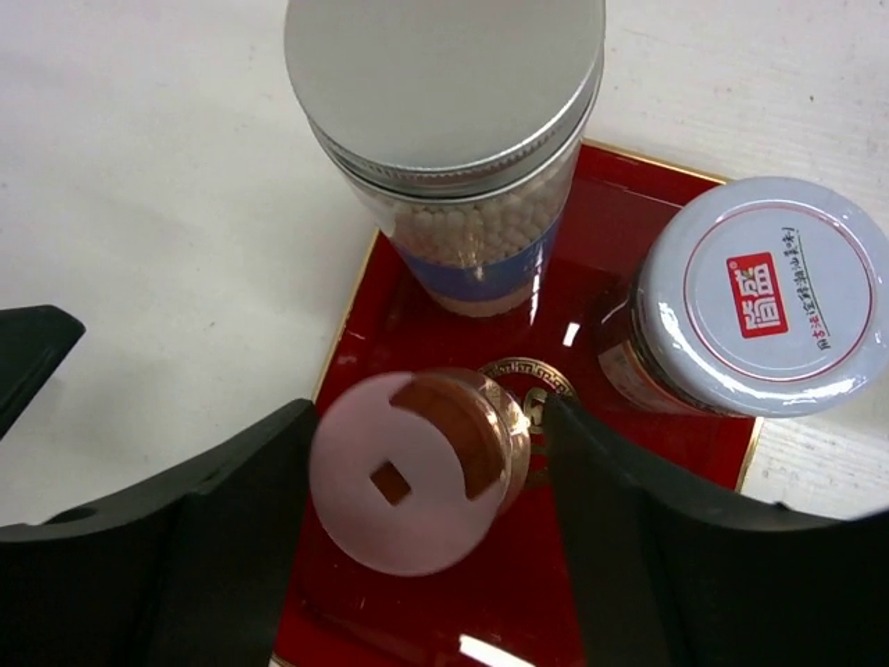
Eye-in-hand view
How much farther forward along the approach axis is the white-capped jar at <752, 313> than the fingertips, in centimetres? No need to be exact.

Something like 1 centimetre.

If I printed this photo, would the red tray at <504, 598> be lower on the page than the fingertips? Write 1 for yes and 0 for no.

1.

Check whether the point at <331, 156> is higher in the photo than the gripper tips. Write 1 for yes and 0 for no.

1.

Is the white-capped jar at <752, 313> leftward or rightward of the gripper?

That's right.

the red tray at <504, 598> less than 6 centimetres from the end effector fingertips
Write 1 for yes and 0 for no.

0

